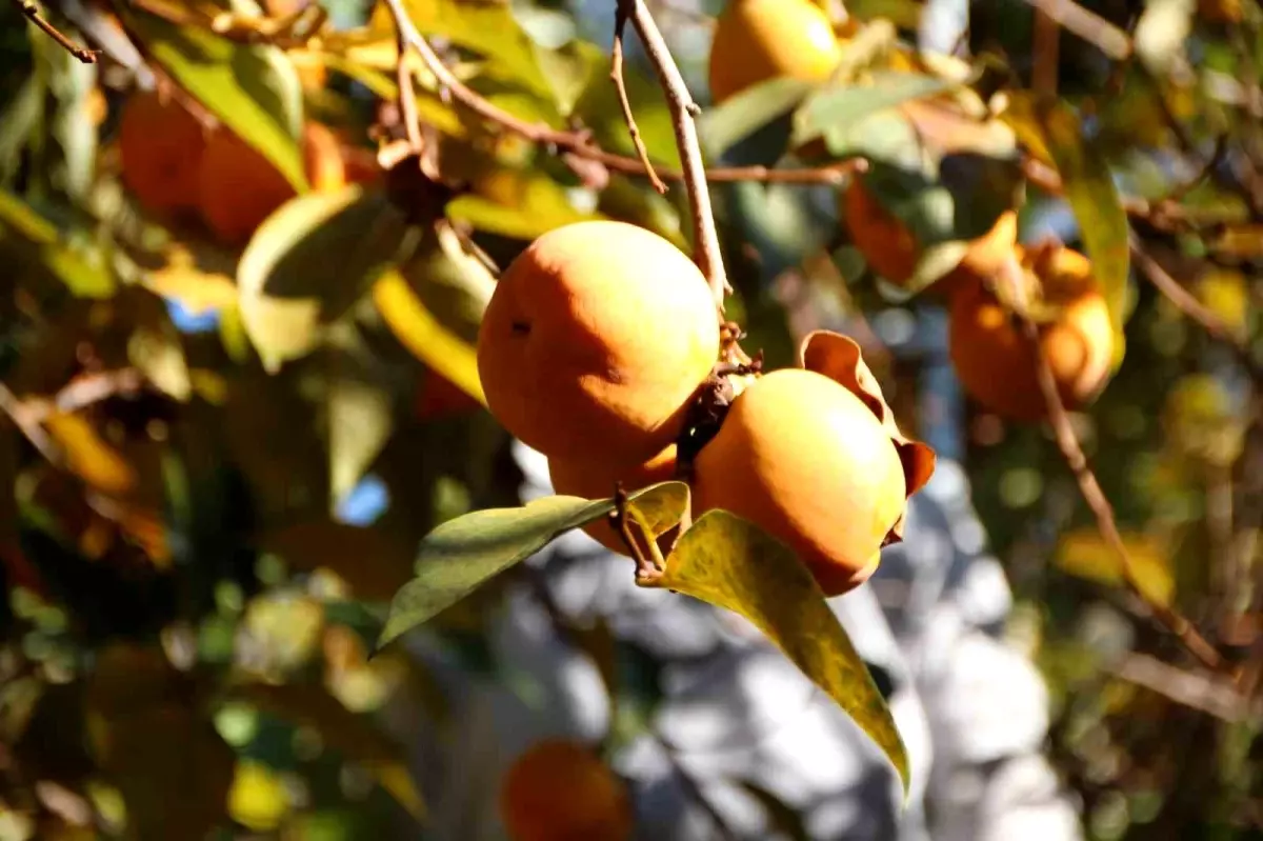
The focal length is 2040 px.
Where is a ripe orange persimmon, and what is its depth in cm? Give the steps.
Pixel: (596, 342)
Edges: (525, 443), (669, 244)
Apparent size = √((669 - 525)² + (443 - 244)²) = 246 px
Actual size ≈ 6.4 cm
Depth = focal length × actual size / apparent size = 2040 × 6.4 / 246 = 53.1 cm
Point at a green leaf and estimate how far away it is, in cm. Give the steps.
Pixel: (506, 547)
Edges: (391, 605), (683, 484)
Apparent size = √((683 - 391)² + (605 - 484)²) = 316 px
Actual size ≈ 7.8 cm
Depth = focal length × actual size / apparent size = 2040 × 7.8 / 316 = 50.4 cm
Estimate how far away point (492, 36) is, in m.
0.785
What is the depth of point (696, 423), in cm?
55.9
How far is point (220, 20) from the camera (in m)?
0.788
